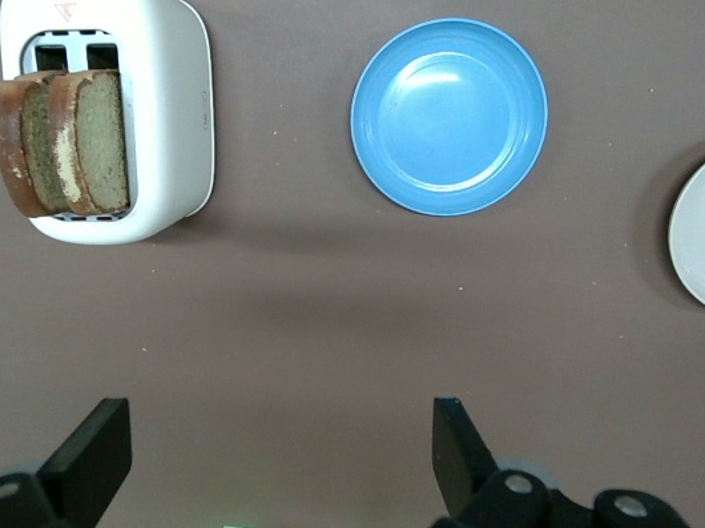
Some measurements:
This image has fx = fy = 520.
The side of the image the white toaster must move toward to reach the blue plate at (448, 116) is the right.
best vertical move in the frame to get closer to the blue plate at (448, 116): up
